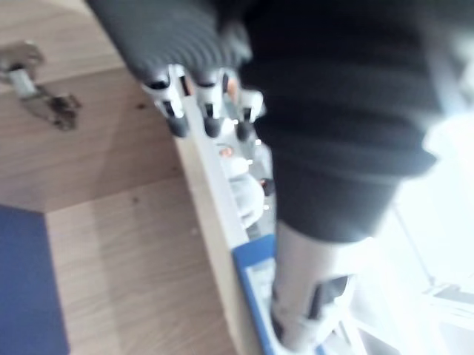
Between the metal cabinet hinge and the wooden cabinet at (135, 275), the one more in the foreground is the metal cabinet hinge.
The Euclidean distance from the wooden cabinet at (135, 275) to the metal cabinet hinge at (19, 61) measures 0.336m.
